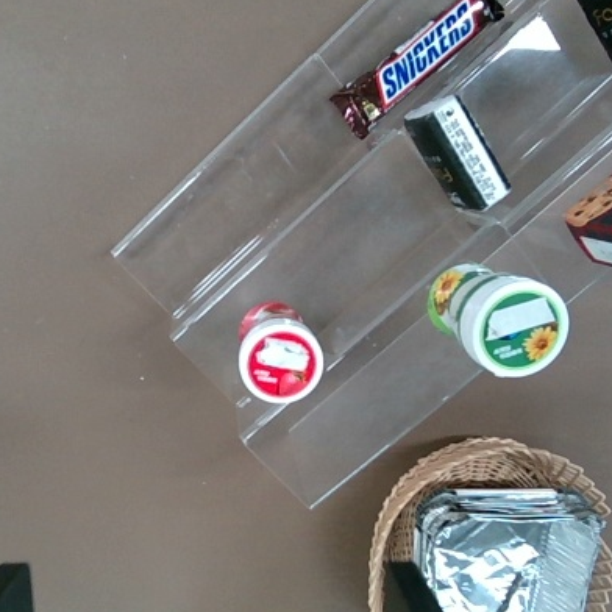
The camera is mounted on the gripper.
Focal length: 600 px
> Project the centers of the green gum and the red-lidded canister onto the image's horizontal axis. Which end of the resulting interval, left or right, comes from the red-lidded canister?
Left
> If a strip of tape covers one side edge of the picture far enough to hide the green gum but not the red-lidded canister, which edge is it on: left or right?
Right
